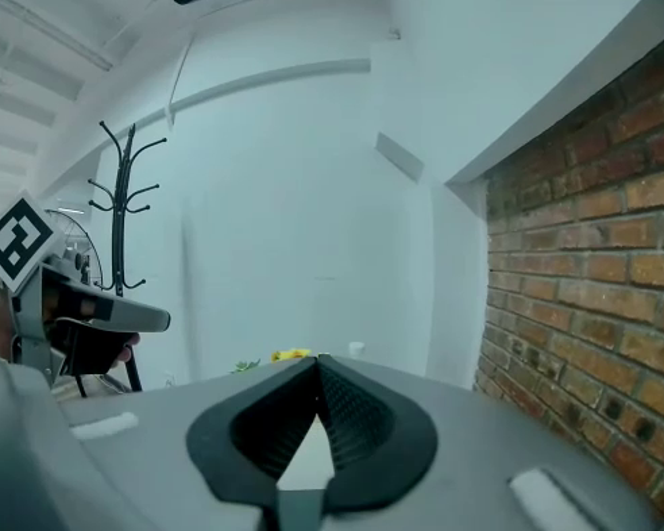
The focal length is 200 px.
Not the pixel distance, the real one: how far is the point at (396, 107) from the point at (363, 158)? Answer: 25.4 cm
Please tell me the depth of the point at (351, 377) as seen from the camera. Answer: 8.4 cm
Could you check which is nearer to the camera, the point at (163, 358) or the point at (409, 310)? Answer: The point at (409, 310)
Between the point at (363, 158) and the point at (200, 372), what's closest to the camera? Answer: The point at (363, 158)
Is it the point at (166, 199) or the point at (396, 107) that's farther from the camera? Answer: The point at (166, 199)
